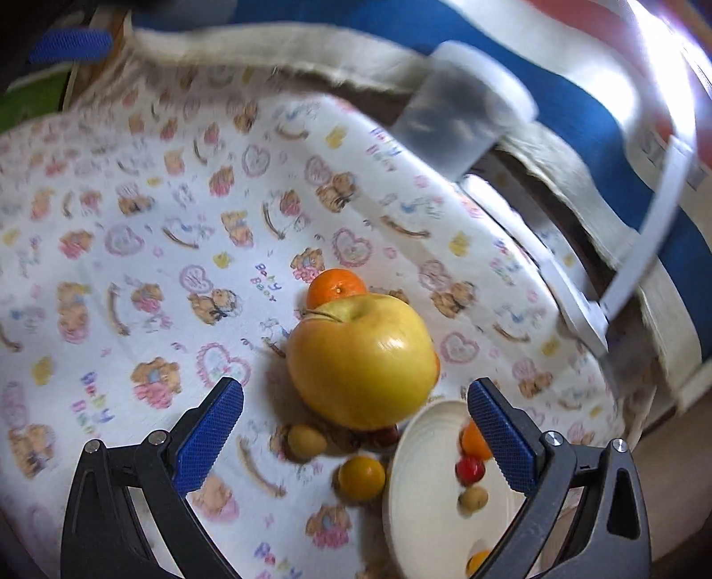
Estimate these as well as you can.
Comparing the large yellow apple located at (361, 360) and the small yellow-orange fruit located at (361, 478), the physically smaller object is the small yellow-orange fruit.
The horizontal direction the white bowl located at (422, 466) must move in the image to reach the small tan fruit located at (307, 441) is left.
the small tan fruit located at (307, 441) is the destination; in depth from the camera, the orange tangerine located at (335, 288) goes closer
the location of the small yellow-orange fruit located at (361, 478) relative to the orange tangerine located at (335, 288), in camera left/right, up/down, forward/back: 1.9 cm to the right, 11.2 cm down and 7.5 cm back
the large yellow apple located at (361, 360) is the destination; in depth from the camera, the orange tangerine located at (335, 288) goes closer
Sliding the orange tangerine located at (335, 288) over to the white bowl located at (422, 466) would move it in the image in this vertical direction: down.
